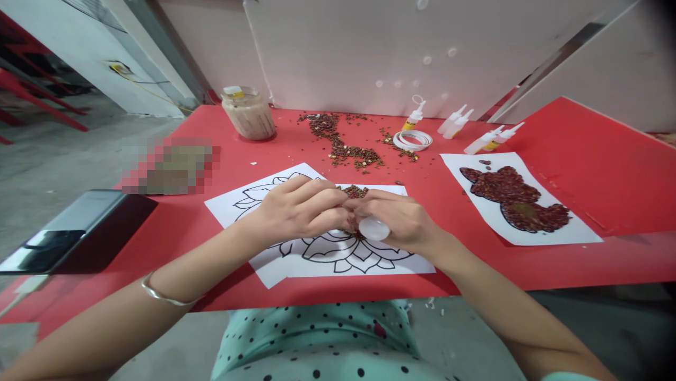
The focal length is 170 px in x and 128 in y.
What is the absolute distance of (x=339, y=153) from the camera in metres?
0.390

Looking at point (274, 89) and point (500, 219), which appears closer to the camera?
point (500, 219)

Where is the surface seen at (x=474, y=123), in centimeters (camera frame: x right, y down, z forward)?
(45.9, -29.6, 54.6)

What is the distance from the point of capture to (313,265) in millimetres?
234

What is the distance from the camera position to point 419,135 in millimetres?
442

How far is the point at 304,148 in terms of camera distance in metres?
0.396

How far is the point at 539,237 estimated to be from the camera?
293 mm

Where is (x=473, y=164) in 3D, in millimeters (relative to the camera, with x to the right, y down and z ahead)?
(343, -87, 412)

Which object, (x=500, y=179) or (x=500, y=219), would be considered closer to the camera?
(x=500, y=219)

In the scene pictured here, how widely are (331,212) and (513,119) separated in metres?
0.797

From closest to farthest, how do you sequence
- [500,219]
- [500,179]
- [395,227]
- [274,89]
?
1. [395,227]
2. [500,219]
3. [500,179]
4. [274,89]

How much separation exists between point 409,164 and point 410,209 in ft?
0.912

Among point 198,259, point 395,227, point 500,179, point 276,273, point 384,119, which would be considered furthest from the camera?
point 384,119

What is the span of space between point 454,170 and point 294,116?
46.9 centimetres

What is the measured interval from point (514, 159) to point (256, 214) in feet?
2.023

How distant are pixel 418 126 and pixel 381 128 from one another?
0.136 m

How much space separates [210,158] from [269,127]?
0.150 metres

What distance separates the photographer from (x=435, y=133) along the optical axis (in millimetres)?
492

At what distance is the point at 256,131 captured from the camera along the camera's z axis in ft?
1.179

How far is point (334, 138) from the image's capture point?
42.9cm

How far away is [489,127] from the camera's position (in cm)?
54.5

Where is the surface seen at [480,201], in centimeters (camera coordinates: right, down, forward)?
(29.4, 3.0, 33.7)

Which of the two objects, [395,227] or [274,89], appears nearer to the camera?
[395,227]
